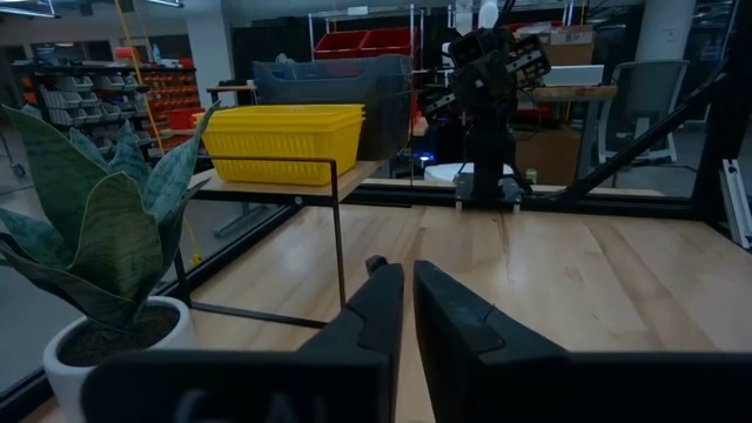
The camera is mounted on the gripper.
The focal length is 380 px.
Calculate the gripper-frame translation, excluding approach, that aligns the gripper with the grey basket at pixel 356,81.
left: 39 millimeters and up: 50 millimeters
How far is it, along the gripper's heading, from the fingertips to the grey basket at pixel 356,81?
~393 millimeters
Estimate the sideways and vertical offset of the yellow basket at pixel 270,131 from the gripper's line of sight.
left: 114 millimeters and up: 7 millimeters
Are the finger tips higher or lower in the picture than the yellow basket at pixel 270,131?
lower
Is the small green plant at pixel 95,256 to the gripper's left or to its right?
left
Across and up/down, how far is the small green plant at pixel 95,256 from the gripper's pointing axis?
left: 181 millimeters and down: 46 millimeters
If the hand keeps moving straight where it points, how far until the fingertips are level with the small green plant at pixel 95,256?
~108 millimeters
